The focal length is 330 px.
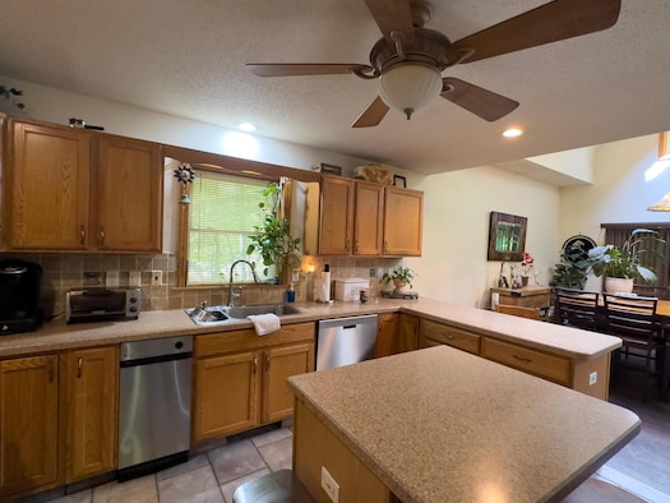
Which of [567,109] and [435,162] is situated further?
[435,162]

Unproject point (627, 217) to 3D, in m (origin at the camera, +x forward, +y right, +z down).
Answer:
(5.07, 4.84, -0.56)

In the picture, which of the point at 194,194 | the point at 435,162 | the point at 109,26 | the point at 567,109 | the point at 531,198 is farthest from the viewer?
the point at 531,198

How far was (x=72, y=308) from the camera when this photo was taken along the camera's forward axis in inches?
84.1

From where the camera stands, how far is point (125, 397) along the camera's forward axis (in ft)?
6.61

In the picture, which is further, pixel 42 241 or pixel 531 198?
pixel 531 198

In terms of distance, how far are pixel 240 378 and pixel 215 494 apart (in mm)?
668

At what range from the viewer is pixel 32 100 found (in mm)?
2251

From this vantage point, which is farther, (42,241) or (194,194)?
(194,194)

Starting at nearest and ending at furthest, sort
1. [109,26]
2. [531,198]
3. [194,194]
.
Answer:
[109,26]
[194,194]
[531,198]

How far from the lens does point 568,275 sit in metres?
5.45

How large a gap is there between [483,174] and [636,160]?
2785 millimetres

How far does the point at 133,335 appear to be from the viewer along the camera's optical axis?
1997mm

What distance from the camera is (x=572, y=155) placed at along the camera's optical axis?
5.04m

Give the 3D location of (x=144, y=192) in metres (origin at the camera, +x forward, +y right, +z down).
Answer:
(2.31, -1.27, -0.40)

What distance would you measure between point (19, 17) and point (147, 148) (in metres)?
0.84

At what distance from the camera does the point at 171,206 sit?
2.68 metres

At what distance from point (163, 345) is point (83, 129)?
4.65 feet

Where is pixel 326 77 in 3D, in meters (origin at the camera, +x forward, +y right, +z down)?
(1.86, -0.04, -0.98)

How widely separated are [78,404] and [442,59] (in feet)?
8.28

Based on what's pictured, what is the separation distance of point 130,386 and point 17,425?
1.62 ft

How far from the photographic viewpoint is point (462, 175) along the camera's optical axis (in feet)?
14.5

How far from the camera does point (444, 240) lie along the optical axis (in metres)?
4.34
